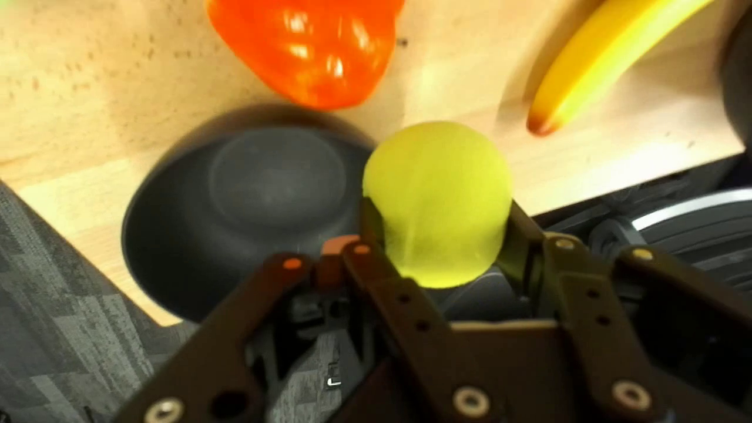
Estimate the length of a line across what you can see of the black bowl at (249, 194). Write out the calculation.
True size ≈ 15.5 cm
Opposite edges: (127, 264), (361, 135)
Size in pixels = sqrt((361 - 127)^2 + (264 - 135)^2) = 267 px
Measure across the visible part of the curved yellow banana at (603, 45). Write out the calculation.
True size ≈ 3.6 cm
Opposite edges: (584, 23), (625, 70)
Size in pixels = sqrt((625 - 584)^2 + (70 - 23)^2) = 62 px
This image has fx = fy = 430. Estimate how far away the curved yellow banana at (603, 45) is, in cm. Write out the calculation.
Distance from the camera = focal length * true size / size in pixels = 430 * 3.6 / 62 = 25.0 cm
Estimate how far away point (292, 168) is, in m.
0.288
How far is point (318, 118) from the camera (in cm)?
25.5
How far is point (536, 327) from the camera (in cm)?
9.4
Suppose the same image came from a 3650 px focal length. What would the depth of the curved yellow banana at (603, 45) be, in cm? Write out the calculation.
Distance from the camera = focal length * true size / size in pixels = 3650 * 3.6 / 62 = 211.9 cm
